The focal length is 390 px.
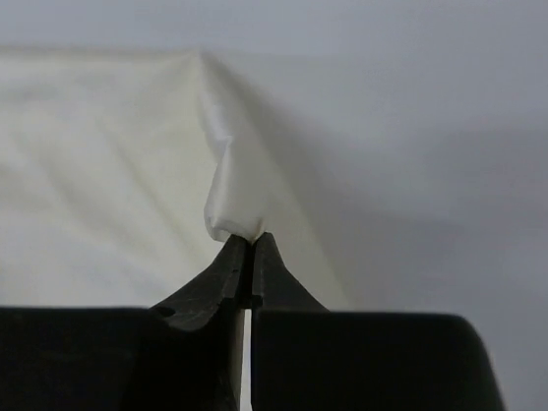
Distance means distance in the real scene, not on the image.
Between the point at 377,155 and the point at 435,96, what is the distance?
51 millimetres

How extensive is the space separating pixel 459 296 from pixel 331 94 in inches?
5.93

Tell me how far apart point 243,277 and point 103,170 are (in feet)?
0.686

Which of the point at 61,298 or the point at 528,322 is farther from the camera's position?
the point at 61,298

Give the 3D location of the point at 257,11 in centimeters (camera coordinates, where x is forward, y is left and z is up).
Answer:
(25.7, 1.1, 13.2)

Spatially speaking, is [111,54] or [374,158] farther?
[111,54]

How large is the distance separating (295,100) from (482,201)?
0.133 metres

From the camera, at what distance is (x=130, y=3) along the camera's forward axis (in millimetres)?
270

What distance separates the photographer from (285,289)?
90 mm

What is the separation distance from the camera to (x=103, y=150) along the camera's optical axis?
0.272 m

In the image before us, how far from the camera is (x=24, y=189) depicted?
28.4 cm

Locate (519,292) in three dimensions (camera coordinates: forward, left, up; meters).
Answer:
(0.237, -0.150, -0.053)

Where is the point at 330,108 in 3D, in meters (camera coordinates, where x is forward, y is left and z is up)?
(0.250, -0.036, 0.063)

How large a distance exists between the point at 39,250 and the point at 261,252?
237 millimetres

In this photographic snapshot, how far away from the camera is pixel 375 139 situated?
24.6 centimetres

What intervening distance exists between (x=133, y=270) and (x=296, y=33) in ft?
0.649

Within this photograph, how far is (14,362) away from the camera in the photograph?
0.031 metres

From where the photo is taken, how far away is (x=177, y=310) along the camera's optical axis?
0.077 meters

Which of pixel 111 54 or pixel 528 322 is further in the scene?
pixel 111 54

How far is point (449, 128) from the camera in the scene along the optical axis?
0.788ft

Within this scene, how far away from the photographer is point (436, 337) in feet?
0.106
